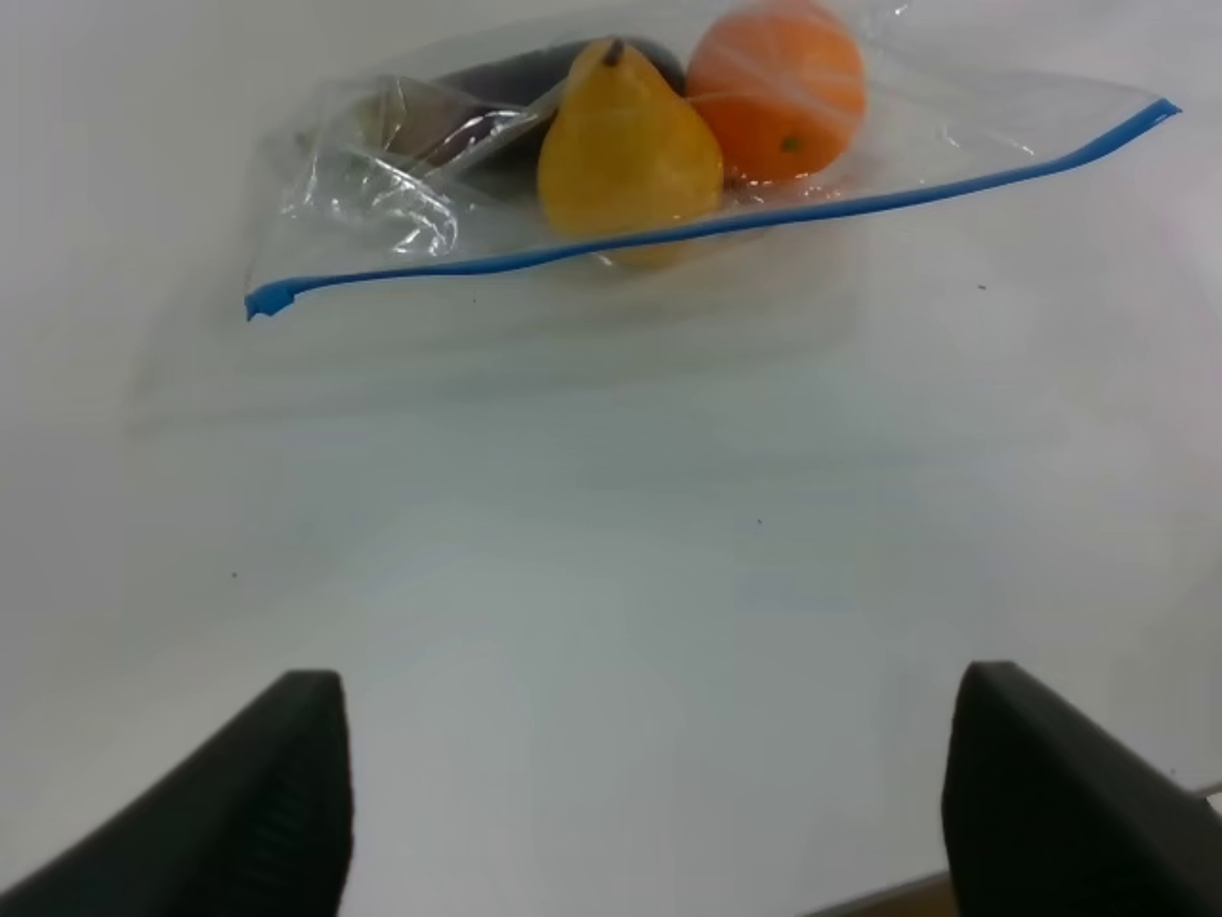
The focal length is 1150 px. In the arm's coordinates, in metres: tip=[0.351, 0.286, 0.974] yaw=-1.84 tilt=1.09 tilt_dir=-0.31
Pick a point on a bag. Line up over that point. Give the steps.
Bag: at (631, 161)
Where the gripper would land: below the image
Gap right in the image: about 0.013 m
Gap up in the image: about 0.316 m
Image right, in the arm's axes = (cos(yaw), sin(yaw)) = (cos(-1.84), sin(-1.84)) = (-0.266, -0.964)
Image up, in the arm's axes = (-sin(yaw), cos(yaw)) = (0.964, -0.266)
Move = gap right * image right + gap up * image up = 0.013 * (-0.266, -0.964) + 0.316 * (0.964, -0.266) = (0.301, -0.097) m
Target = tip + move = (0.351, 0.286) + (0.301, -0.097) = (0.652, 0.189) m
Distance to move = sqrt(0.301^2 + (-0.097)^2) = 0.316 m
Already lined up (within 0.02 m)? 0.316 >= 0.02, so no
